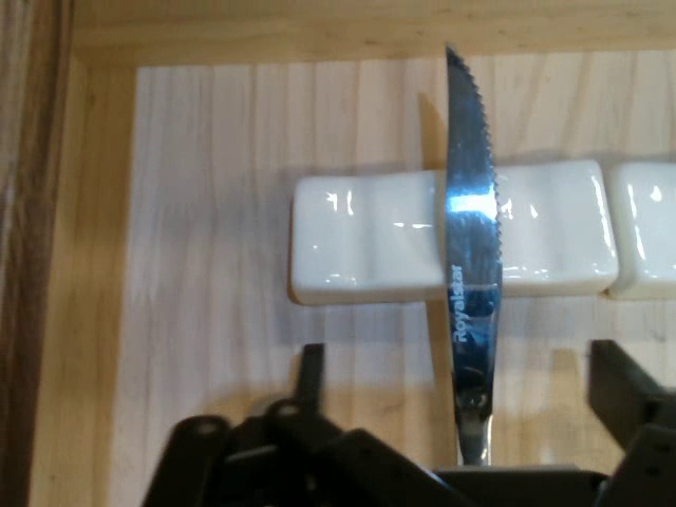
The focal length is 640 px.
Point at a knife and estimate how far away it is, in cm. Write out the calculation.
Pixel: (470, 213)
Edges: (446, 256), (500, 254)
Apparent size = √((500 - 446)² + (256 - 254)²) = 54 px
Physical size ≈ 1.7 cm
Depth = focal length × physical size / apparent size = 640 × 1.7 / 54 = 20.1 cm
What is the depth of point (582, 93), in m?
0.238
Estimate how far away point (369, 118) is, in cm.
24.5
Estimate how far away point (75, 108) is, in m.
0.250
